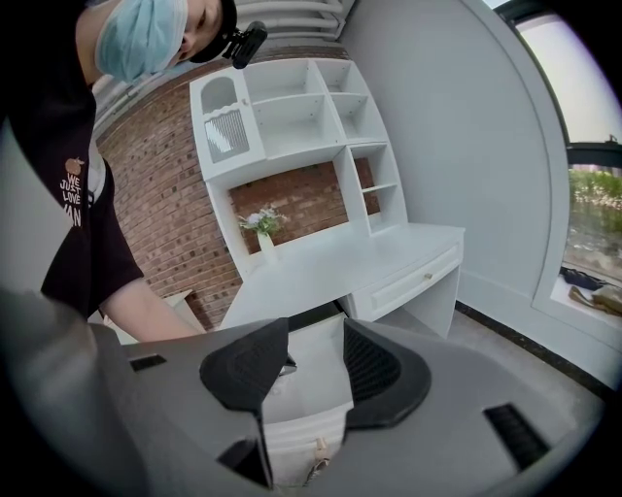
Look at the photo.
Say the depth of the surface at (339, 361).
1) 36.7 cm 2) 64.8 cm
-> 1
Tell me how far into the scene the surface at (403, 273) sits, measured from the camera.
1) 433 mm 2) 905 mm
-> 1
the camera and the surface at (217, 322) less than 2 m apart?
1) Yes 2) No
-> 1
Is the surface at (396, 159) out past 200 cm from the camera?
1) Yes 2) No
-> 2
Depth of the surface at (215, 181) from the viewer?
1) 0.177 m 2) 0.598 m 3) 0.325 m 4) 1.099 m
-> 2
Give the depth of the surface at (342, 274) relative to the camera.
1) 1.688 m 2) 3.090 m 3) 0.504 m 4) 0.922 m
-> 3
